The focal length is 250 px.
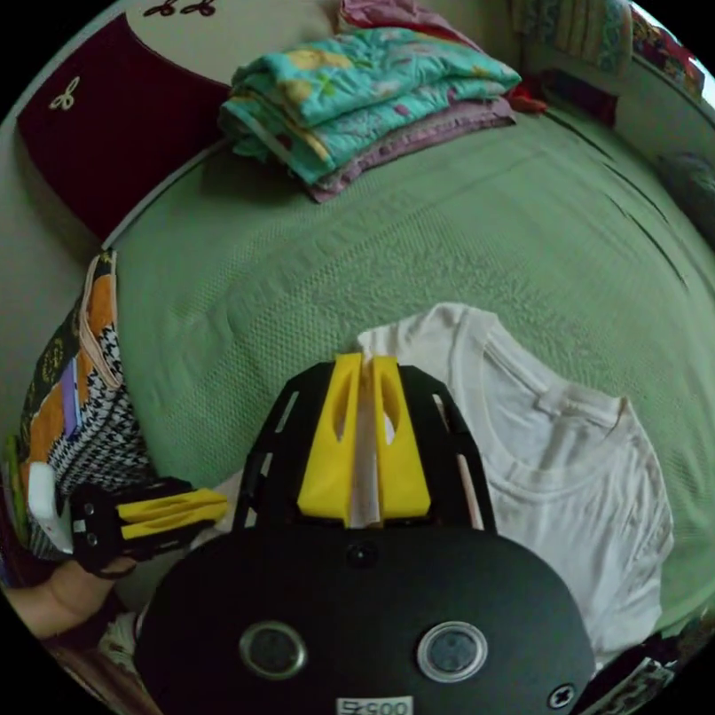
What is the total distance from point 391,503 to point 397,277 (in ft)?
0.741

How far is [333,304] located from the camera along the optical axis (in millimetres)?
247

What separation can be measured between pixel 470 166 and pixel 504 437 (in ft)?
1.270

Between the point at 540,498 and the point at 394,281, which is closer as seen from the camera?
the point at 540,498

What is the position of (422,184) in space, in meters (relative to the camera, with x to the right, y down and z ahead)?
(0.087, -0.240, 0.291)

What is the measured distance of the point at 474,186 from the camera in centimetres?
27.8

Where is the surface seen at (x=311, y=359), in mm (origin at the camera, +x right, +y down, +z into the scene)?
(-43, 2, 232)

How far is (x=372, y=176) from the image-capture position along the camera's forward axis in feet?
1.024

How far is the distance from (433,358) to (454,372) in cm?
2.1

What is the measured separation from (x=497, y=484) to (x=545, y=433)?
0.059 m

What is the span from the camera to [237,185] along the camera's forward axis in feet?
1.146

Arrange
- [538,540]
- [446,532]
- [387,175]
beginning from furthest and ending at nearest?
1. [387,175]
2. [538,540]
3. [446,532]

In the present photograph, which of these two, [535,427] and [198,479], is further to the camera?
[198,479]

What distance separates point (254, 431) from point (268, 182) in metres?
0.378

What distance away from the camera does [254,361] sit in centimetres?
24.5

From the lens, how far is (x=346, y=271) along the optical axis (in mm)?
258

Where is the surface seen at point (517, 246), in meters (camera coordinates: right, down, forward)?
(0.183, -0.131, 0.235)

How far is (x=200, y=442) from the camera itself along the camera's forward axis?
23.5 centimetres

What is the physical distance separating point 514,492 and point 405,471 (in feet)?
0.517

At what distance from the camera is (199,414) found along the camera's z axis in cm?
24.5

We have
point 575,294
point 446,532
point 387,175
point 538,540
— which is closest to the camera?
point 446,532

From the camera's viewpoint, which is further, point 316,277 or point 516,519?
point 316,277

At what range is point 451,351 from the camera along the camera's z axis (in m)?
0.197
